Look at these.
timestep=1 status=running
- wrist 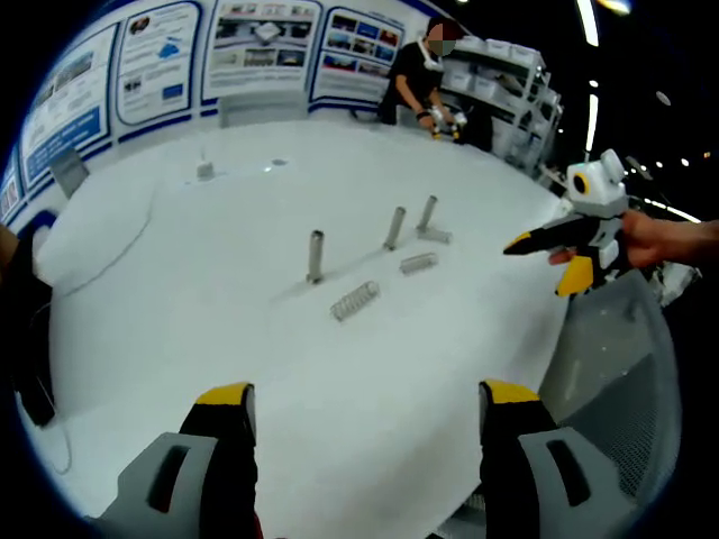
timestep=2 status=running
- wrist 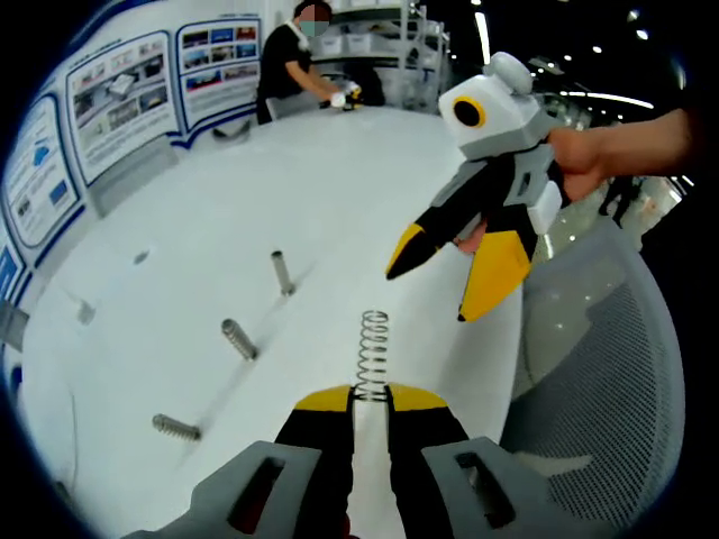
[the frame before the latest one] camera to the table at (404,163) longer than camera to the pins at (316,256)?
yes
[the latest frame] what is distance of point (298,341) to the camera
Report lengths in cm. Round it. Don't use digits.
twenty-two centimetres
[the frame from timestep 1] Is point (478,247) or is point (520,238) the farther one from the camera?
point (478,247)
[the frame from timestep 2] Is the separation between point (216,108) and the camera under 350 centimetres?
yes
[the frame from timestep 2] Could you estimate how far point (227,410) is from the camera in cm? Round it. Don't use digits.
seventeen centimetres
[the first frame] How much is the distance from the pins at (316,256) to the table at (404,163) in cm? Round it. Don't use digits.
fifty-two centimetres
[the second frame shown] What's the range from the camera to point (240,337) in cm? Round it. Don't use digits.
eighteen centimetres
